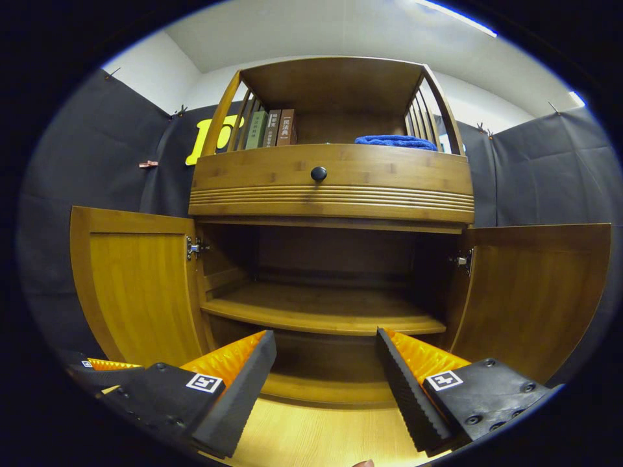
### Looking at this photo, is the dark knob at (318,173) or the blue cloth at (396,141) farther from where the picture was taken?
the blue cloth

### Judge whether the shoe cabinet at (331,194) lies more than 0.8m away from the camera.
no

